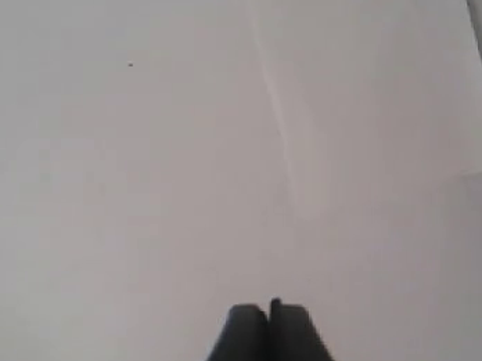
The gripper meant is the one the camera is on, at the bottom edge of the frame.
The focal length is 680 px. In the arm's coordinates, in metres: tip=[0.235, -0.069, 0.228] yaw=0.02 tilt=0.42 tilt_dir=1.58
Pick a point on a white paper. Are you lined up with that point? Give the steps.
White paper: pixel (376, 73)
Where the gripper would land: (259, 262)
Offset right in the picture: about 0.058 m
Offset up in the picture: about 0.095 m
Picture right, in the arm's axes = (cos(yaw), sin(yaw)) = (cos(0.02), sin(0.02)) = (1.000, 0.020)
Picture up, in the arm's axes = (-sin(yaw), cos(yaw)) = (-0.020, 1.000)
Move = offset right * picture right + offset up * picture up = 0.058 * (1.000, 0.020) + 0.095 * (-0.020, 1.000) = (0.056, 0.096) m
Target = tip + move = (0.235, -0.069) + (0.056, 0.096) = (0.291, 0.027) m
Distance to move = sqrt(0.056^2 + 0.096^2) = 0.111 m
Lined up (within 0.02 m)? 0.111 >= 0.02, so no
